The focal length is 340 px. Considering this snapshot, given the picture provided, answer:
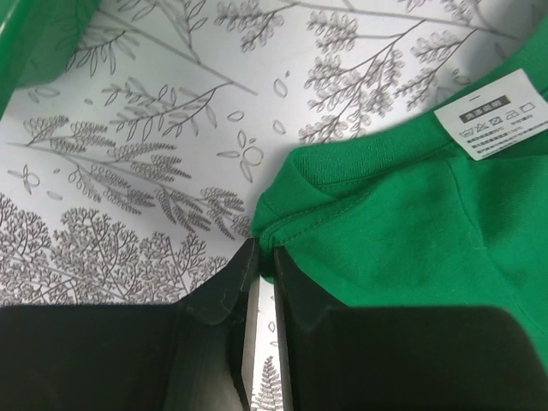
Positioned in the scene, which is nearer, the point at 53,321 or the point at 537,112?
the point at 53,321

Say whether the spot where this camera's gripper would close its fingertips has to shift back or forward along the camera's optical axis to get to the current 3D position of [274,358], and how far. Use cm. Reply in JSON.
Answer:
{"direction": "forward", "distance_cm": 3.6}

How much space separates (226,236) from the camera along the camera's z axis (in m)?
0.156

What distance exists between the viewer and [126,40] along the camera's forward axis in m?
0.124

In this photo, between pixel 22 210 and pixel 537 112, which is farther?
pixel 22 210

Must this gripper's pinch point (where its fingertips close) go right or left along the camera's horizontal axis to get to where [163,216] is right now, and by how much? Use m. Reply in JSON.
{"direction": "left", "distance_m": 0.045}

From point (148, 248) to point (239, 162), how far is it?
0.061 metres

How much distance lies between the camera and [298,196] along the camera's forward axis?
14.1 cm

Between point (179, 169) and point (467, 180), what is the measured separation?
0.121 m

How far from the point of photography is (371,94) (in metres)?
0.132

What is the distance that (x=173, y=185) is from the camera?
147 millimetres

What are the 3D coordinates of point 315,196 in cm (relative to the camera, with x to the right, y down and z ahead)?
(2.0, -0.5, 14.0)

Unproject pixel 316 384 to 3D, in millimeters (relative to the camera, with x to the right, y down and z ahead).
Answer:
(8, 28, 53)

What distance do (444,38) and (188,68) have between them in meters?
0.097

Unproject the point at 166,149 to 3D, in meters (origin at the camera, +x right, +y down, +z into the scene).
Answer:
(-0.042, -0.025, 0.140)

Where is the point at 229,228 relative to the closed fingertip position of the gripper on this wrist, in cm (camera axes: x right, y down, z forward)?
(-1.6, -0.9, 0.5)

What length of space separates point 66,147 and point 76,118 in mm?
14

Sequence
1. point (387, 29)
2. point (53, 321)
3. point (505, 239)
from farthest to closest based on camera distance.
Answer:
1. point (505, 239)
2. point (387, 29)
3. point (53, 321)

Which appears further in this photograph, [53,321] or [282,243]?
[282,243]

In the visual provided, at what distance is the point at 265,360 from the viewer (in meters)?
0.186

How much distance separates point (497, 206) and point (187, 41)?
0.142 metres

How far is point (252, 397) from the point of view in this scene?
197 millimetres

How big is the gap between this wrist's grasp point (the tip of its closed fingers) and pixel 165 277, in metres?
0.053

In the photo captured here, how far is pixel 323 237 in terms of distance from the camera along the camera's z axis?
0.475ft

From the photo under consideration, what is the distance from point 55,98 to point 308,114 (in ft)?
0.333

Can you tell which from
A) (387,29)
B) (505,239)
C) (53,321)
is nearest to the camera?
(53,321)

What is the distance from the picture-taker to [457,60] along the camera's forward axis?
0.128 m
